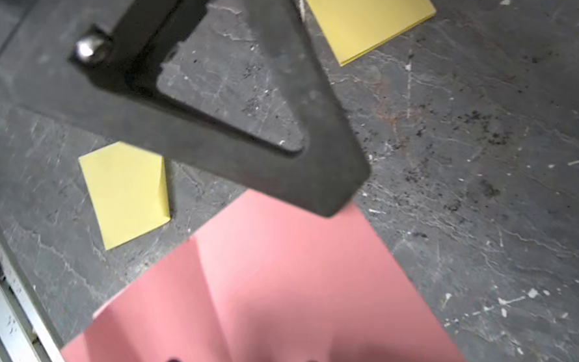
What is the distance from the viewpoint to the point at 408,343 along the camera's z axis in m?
0.105

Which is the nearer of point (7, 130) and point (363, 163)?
point (363, 163)

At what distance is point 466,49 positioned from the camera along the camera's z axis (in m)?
0.320

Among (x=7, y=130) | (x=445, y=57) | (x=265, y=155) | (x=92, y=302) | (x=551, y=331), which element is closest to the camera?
(x=265, y=155)

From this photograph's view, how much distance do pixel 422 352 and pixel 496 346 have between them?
22.2 cm

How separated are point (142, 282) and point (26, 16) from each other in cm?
6.5

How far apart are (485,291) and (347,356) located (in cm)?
22.4

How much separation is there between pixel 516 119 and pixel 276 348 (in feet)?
0.866

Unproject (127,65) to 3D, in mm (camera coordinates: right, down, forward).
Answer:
(-40, -26, 100)

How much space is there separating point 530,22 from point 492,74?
1.71 inches

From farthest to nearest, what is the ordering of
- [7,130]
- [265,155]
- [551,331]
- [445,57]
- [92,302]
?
1. [7,130]
2. [92,302]
3. [445,57]
4. [551,331]
5. [265,155]

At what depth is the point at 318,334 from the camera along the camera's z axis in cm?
10.7

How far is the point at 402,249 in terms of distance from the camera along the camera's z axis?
12.28 inches

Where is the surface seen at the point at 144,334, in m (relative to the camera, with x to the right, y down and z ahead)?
(-0.037, 0.035, 0.111)

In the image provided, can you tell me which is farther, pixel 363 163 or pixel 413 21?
pixel 413 21

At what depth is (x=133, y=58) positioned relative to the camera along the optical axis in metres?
0.100

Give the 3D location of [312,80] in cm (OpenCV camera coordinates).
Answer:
(0.4, -2.1, 9.4)

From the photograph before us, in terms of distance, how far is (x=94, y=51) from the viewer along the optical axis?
0.282 feet

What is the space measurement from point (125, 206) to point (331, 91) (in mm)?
290

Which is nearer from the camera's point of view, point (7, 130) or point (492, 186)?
point (492, 186)

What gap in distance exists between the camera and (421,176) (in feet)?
1.034

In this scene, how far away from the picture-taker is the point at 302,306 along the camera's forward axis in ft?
0.354

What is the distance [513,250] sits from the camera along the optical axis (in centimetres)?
30.0
